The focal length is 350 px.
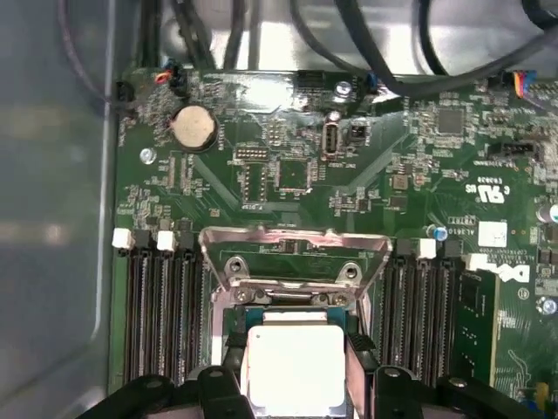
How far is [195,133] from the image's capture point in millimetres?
167

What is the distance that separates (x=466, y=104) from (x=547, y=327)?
0.115 m

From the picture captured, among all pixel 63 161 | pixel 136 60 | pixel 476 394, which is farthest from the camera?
pixel 136 60

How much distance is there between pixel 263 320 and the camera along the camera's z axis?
5.88 inches

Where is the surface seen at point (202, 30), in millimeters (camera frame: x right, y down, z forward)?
(-40, -98, 184)

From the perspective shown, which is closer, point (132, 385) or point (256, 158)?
point (132, 385)

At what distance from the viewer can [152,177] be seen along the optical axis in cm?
17.4

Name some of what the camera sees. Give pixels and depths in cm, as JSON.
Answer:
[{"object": "cpu", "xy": [296, 367], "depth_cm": 13.9}]

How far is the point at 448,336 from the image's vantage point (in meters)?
0.163

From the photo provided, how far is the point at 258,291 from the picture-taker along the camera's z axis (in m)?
0.163

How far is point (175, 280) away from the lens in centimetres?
17.0

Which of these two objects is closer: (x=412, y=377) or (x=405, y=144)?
(x=412, y=377)

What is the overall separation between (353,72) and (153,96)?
0.102 m

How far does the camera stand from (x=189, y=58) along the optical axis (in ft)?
0.613

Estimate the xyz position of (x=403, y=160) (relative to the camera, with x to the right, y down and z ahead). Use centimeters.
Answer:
(6.1, -2.6, 16.8)

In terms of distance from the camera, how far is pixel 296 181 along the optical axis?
17.0 cm

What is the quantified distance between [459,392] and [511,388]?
0.322 feet

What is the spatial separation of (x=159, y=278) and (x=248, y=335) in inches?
2.24
